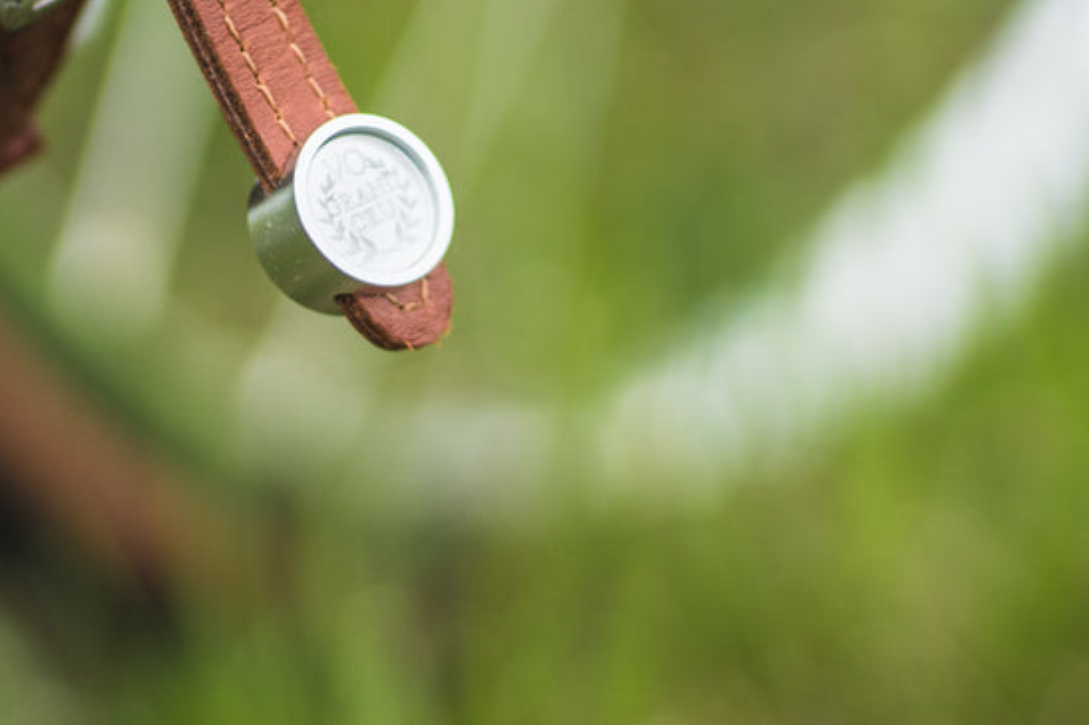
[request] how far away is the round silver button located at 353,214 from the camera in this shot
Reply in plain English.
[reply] The round silver button located at 353,214 has a depth from the camera of 28.6 centimeters.
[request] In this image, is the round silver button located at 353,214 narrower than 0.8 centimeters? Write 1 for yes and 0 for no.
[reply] 0
